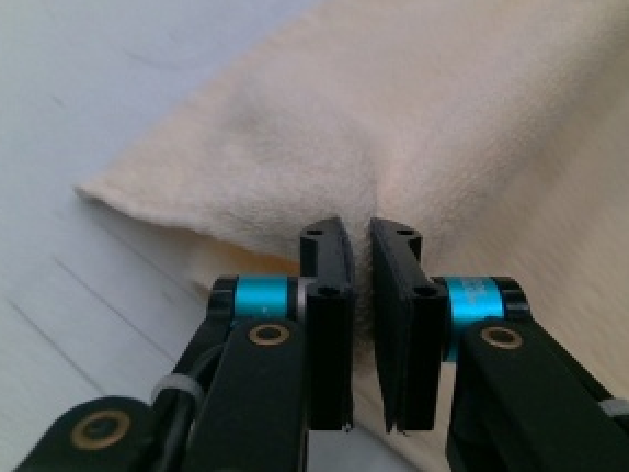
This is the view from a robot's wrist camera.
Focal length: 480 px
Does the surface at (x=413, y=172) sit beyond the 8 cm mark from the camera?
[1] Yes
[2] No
1
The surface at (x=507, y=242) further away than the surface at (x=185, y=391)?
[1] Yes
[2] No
1
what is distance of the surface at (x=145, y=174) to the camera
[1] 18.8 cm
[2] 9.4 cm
1
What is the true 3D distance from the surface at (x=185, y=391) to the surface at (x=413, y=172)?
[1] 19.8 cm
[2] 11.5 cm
2
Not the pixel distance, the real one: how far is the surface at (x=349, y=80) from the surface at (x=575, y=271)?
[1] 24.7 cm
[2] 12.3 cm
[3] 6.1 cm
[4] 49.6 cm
2
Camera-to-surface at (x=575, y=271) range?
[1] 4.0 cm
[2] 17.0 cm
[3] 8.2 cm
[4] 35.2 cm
2
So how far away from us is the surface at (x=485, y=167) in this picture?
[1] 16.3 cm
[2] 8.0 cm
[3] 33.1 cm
1
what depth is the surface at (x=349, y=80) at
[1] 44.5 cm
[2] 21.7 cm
2
